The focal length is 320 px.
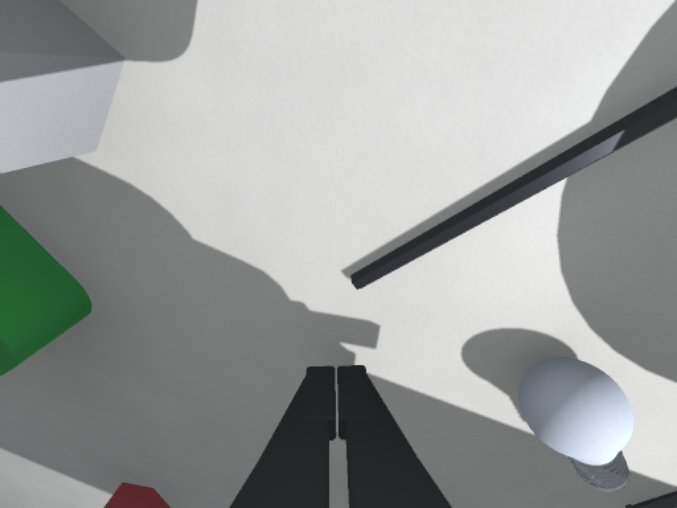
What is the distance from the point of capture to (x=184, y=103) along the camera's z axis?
74 millimetres

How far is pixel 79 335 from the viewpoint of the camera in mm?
134

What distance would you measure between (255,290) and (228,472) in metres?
0.13

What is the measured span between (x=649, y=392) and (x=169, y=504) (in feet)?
0.88

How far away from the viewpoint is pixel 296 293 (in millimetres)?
94

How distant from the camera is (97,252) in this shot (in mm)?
106

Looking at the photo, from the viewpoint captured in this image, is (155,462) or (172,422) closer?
(172,422)

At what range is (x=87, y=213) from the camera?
0.10 m

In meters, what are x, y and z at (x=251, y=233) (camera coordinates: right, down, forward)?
(-0.024, -0.006, 0.087)

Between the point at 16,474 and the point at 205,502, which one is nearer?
the point at 205,502

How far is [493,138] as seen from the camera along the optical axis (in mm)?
62

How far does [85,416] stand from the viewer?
174 millimetres

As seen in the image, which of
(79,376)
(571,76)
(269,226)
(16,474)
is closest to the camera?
(571,76)

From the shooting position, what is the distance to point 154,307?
11.3 cm

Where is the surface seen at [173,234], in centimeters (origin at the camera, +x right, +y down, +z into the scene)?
(-4.9, -0.6, 9.4)

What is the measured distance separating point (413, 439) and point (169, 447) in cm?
13.3

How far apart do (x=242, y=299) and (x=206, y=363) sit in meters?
0.04
